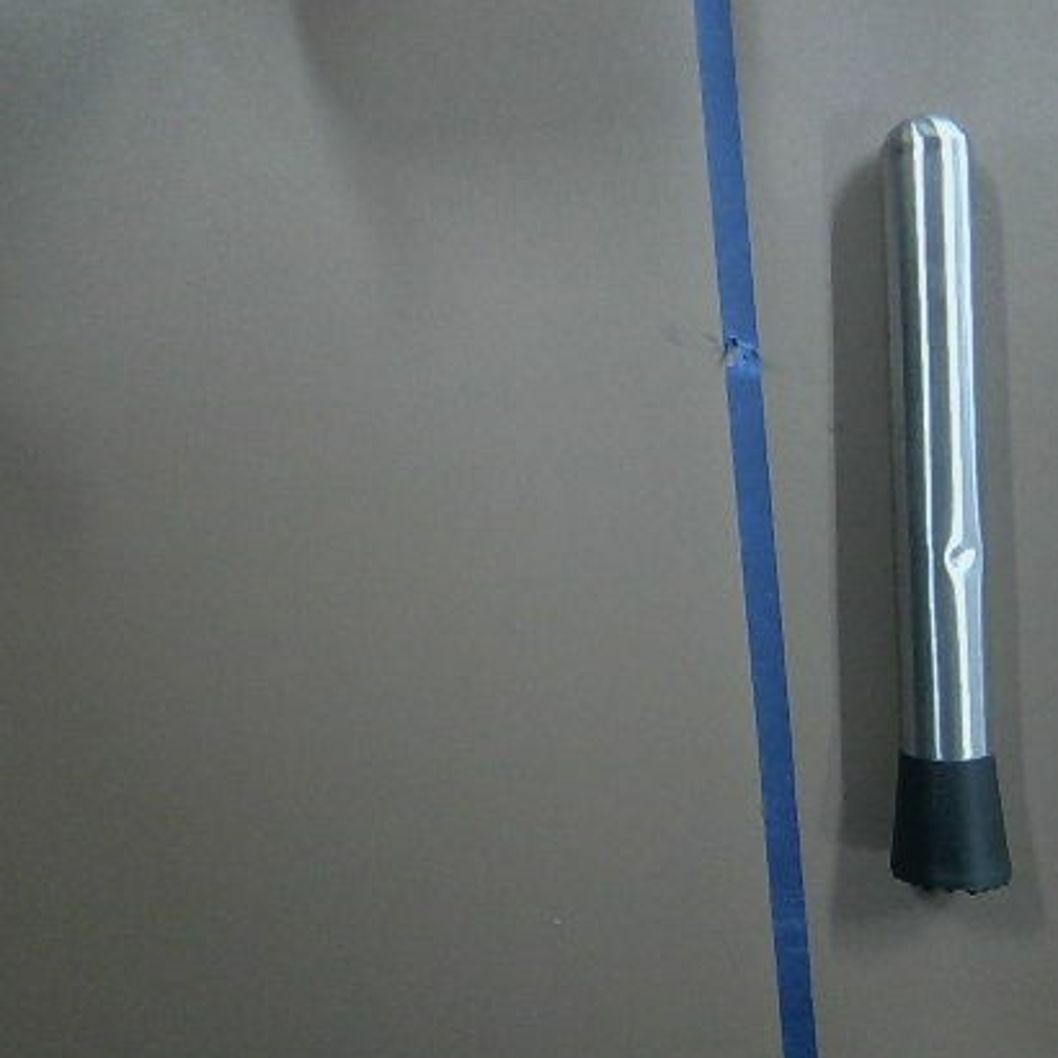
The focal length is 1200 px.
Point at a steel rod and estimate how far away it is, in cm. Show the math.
Pixel: (938, 491)
Edges: (945, 119), (951, 891)
Size in the image = √((951 - 945)² + (891 - 119)²) = 772 px
Actual size ≈ 20.6 cm
Depth = focal length × actual size / size in the image = 1200 × 20.6 / 772 = 32.0 cm
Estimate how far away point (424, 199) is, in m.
0.336
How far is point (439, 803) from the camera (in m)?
0.345
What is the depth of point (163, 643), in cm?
34.3
